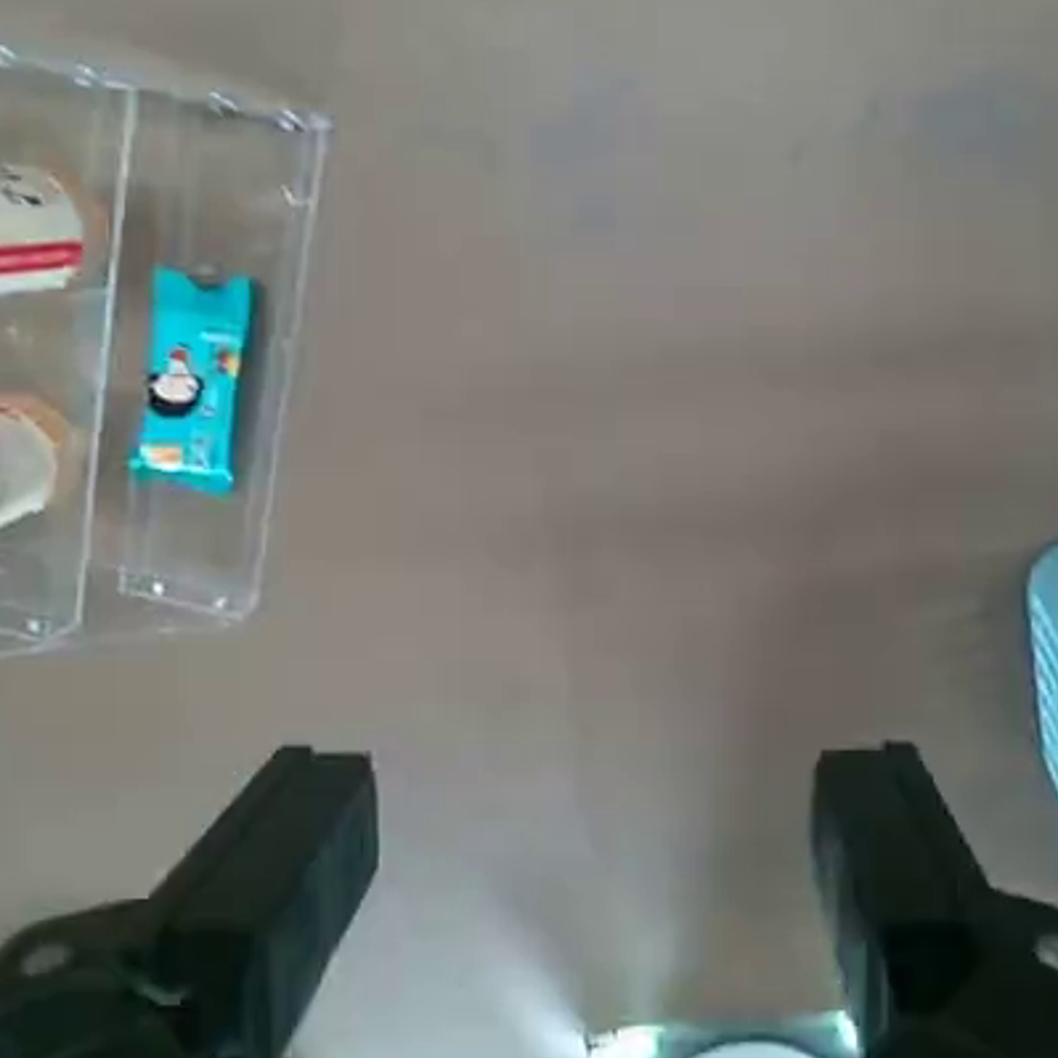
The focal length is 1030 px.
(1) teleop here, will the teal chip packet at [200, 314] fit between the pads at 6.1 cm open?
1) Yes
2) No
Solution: 1
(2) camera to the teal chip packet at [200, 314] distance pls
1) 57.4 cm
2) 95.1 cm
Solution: 1
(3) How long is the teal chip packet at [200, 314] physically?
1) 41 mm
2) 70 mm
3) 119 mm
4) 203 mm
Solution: 3
